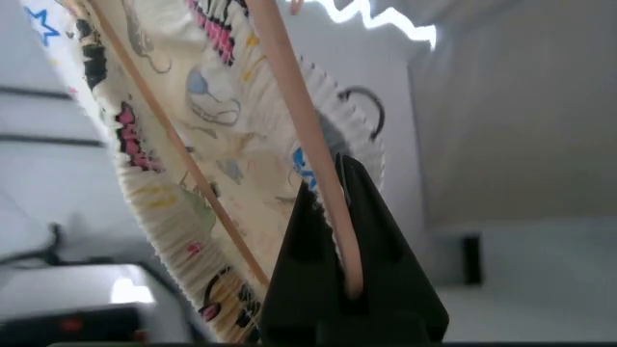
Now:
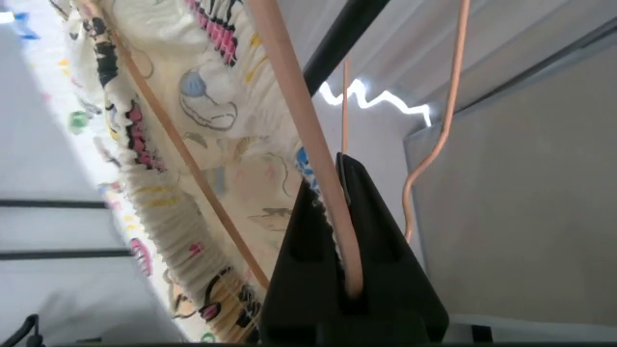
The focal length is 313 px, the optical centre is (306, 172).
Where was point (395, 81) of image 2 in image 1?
out of view
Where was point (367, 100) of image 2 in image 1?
[372, 16]
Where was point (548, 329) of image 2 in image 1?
[532, 232]
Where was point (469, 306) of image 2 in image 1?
[461, 220]
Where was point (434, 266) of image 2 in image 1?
[430, 187]
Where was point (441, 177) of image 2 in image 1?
[442, 100]
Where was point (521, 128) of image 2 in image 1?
[525, 39]
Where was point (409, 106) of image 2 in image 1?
[415, 26]
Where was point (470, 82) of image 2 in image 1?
out of view
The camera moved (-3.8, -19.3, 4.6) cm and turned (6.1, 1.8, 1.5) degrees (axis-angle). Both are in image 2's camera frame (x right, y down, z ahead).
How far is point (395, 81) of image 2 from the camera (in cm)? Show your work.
In image 1: out of view, so can't triangulate
Depth ≈ 108.9 cm
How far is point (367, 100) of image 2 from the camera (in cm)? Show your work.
In image 1: (372, 16)
Lens distortion: small
Corrected for the turn = (372, 16) rotated by (-6.1, -1.8, -1.5) degrees = (356, 55)
Disparity in y = 55 - 100 = -45 px
Pixels from centre = 55 - 172 = -117 px
Depth = (focal length * move down - pixels from centre * move ahead) / disparity = (313 * (-19.3) - (-117) * 4.6) / (-45) = (-6040.9 - (-538.2)) / (-45) = -5502.7 / (-45) = 122.3 cm
